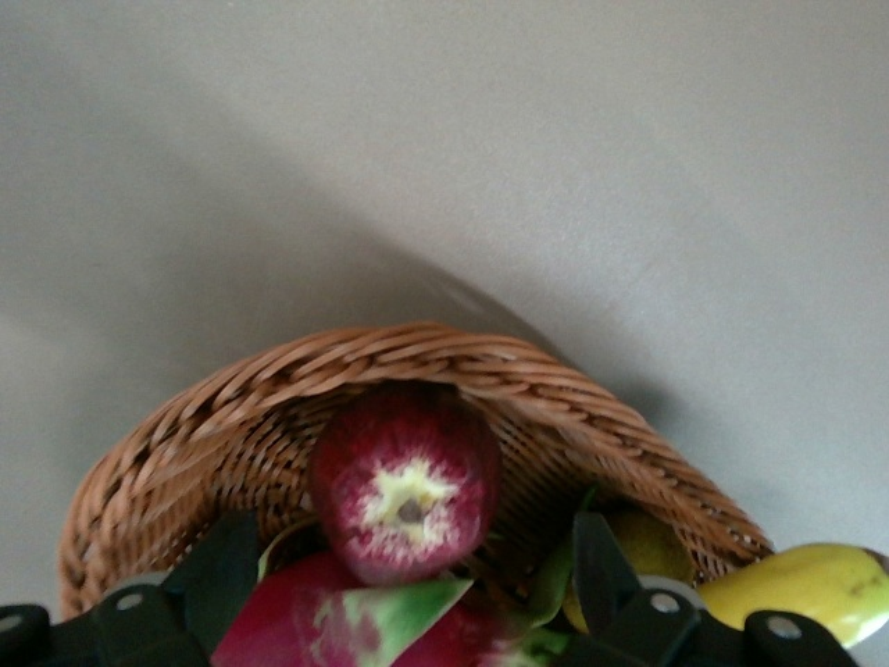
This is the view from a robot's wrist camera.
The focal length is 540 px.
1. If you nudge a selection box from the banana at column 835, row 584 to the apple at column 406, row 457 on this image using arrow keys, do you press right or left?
left
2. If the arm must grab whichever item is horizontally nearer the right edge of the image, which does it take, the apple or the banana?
the banana
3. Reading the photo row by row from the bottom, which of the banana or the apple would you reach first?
the banana
